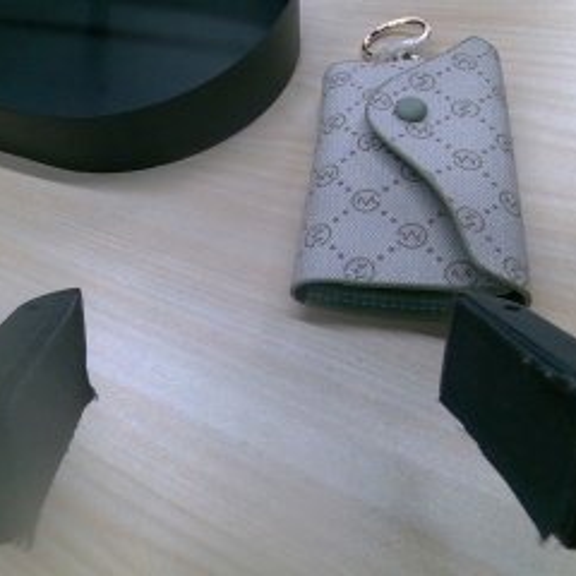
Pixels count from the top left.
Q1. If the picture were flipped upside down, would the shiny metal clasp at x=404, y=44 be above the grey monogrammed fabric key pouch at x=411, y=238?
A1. no

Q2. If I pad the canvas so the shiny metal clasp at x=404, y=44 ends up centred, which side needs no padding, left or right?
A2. left

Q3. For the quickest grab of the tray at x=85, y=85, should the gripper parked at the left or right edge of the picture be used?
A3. left

